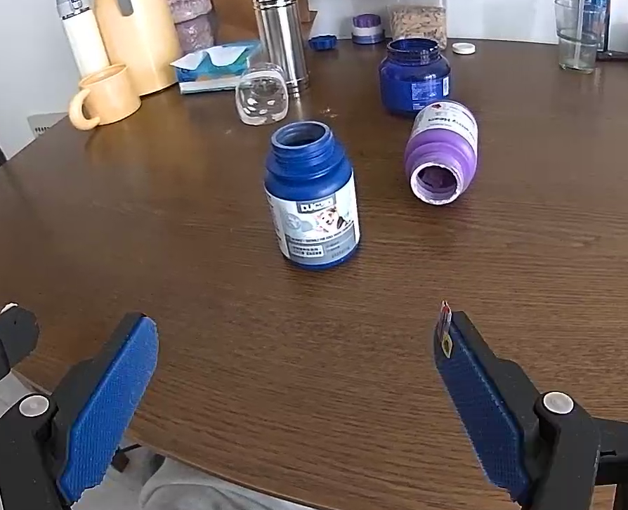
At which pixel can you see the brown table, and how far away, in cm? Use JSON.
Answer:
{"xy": [584, 250], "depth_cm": 29.8}

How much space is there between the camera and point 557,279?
28.4 cm

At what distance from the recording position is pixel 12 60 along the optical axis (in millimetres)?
1097

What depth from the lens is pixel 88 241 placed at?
1.303 ft

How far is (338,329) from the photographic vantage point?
0.947ft

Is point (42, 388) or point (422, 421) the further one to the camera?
point (42, 388)

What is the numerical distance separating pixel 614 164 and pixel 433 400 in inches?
12.72

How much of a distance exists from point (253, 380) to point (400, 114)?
0.355 m

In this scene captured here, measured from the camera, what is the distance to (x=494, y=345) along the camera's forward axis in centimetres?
25.7

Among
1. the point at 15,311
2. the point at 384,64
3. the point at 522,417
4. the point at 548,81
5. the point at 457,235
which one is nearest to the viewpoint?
the point at 522,417

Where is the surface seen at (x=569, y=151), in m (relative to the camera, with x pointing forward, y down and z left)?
(0.394, -0.101, -0.274)

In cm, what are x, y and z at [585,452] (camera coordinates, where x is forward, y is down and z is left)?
(6.1, 3.7, -4.9)

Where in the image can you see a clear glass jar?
(261, 95)

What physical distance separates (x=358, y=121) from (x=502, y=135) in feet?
0.566

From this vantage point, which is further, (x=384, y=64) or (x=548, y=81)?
(x=548, y=81)

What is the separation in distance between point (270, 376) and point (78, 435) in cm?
20.5

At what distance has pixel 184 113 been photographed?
23.49 inches

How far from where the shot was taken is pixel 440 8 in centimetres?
60.7

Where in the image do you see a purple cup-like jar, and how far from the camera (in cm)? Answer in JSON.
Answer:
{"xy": [440, 152], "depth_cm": 32.1}

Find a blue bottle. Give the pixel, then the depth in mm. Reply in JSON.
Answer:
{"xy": [314, 208], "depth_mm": 285}

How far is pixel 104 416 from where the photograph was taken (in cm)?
7.9
